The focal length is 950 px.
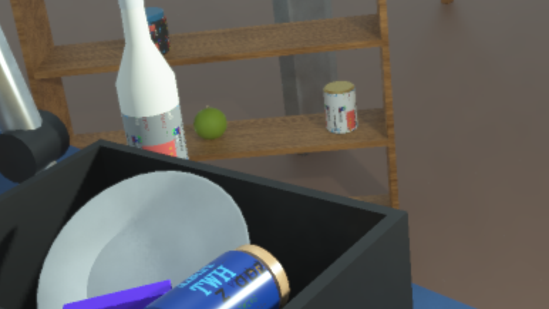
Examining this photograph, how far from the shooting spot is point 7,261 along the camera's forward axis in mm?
989

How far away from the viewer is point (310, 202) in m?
0.91

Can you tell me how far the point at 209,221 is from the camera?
0.90 meters

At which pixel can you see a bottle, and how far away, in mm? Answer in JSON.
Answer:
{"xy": [147, 86], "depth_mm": 1172}

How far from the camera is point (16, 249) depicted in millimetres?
996

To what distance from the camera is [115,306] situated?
0.79 m

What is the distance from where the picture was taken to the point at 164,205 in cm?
93.3

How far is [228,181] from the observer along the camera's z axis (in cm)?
96.5
